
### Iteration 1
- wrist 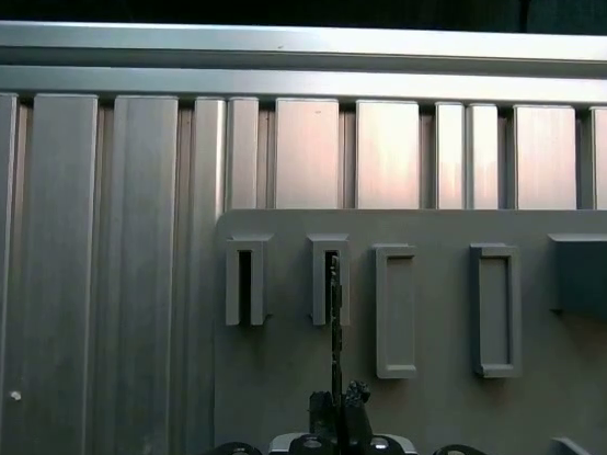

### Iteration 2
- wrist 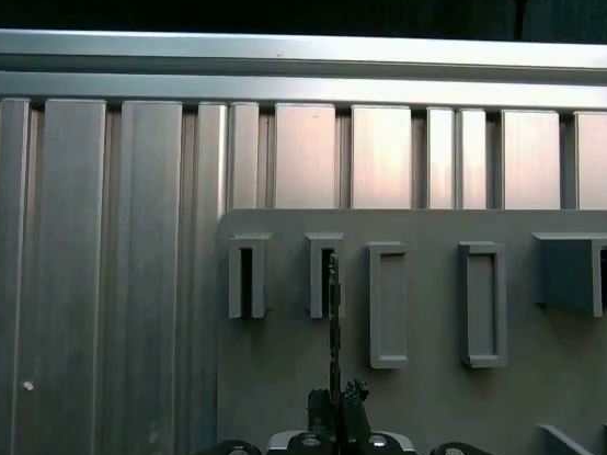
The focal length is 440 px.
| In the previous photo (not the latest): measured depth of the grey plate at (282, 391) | 0.204 meters. |
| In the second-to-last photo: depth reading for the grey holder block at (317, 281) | 0.189 meters. |
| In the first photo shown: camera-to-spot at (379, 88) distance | 0.214 meters. |
